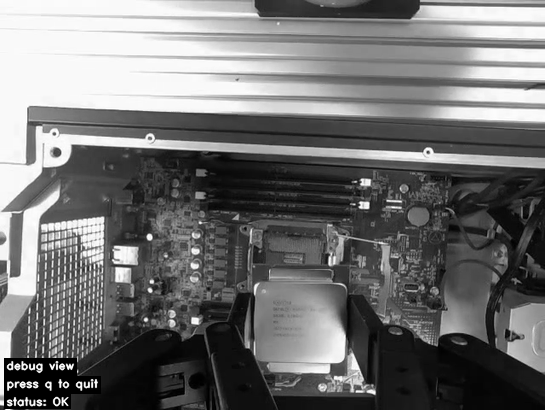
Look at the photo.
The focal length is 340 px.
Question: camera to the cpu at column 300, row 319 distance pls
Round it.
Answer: About 0.14 m

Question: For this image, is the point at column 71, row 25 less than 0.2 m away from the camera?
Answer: No

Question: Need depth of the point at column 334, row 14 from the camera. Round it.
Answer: About 0.33 m

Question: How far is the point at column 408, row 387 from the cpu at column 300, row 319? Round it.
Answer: About 0.07 m

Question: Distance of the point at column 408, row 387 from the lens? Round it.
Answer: About 0.08 m

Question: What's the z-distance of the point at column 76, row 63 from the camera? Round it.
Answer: About 0.34 m

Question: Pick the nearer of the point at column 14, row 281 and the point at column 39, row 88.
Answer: The point at column 14, row 281

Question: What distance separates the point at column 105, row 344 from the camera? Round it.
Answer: About 0.29 m

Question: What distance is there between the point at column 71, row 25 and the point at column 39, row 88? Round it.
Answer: About 0.07 m

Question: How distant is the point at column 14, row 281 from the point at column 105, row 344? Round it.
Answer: About 0.13 m

